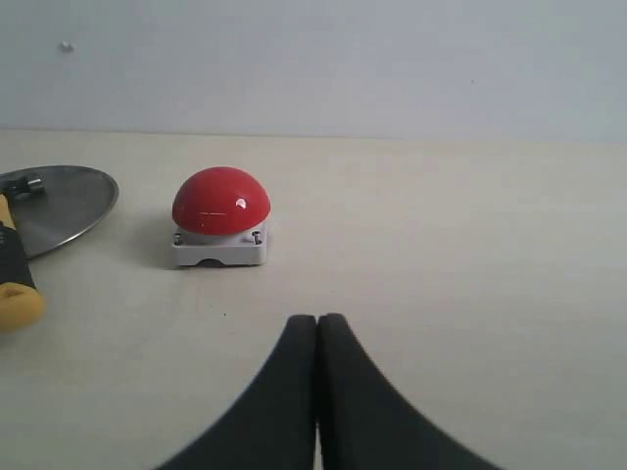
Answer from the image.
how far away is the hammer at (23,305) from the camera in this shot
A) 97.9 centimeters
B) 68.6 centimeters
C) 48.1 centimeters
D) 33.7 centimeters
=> D
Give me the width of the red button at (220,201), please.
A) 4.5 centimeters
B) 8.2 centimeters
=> B
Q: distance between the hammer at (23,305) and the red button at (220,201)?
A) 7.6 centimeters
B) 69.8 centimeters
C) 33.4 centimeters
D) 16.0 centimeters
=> D
